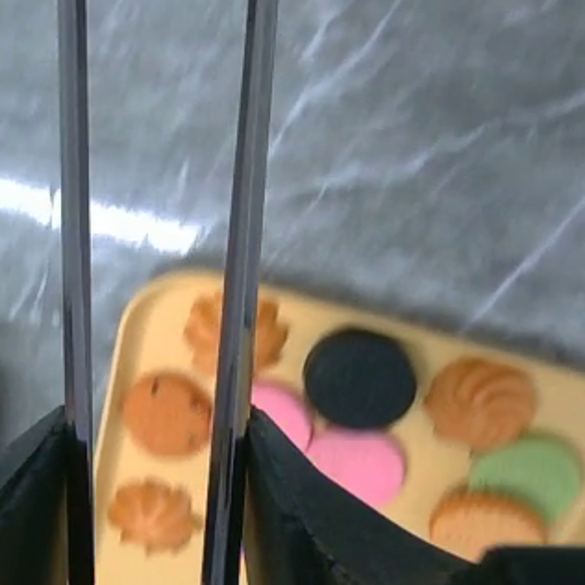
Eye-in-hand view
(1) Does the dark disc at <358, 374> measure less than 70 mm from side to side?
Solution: Yes
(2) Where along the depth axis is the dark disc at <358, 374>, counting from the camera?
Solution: 298 mm
